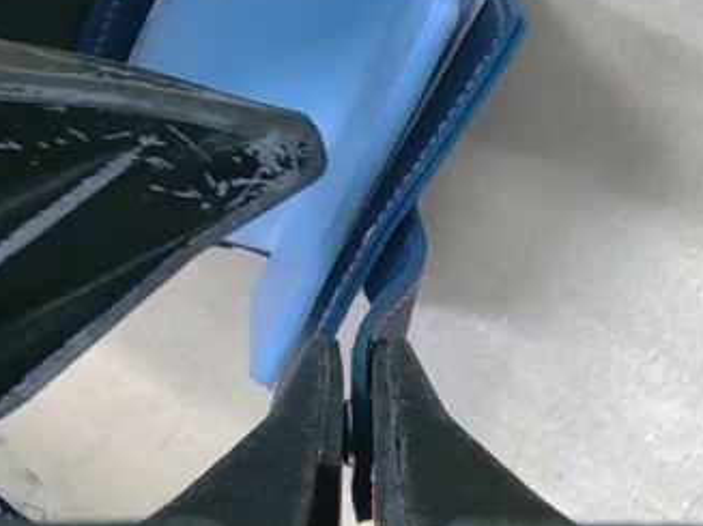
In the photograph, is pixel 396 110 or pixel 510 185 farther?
pixel 510 185

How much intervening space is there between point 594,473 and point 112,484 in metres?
0.172

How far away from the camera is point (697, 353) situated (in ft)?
0.702

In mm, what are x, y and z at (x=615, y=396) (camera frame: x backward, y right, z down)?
(-226, 64, 32)

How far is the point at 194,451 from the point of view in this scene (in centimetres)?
30.2

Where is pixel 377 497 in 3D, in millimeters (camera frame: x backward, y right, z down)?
(-85, 2, 21)

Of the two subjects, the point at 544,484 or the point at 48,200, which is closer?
the point at 48,200

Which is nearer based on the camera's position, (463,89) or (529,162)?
(463,89)

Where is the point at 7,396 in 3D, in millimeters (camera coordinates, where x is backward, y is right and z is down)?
(-147, -54, 21)

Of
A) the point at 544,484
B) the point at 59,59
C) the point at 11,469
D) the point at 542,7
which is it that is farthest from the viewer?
the point at 11,469

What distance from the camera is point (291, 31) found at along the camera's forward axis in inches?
7.23

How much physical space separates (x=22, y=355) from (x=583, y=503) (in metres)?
0.148

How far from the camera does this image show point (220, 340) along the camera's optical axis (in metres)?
0.287

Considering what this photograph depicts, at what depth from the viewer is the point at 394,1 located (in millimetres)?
172

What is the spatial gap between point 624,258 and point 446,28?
0.086m

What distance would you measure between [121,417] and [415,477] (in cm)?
24.5

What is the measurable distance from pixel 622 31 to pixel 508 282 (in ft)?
0.218

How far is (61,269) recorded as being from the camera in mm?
150

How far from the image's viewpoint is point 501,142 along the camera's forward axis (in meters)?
0.229

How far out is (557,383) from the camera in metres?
0.233

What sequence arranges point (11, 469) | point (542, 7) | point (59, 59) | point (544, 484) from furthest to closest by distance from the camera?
point (11, 469) > point (544, 484) > point (542, 7) > point (59, 59)

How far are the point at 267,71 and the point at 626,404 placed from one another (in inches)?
4.61

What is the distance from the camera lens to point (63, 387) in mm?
328
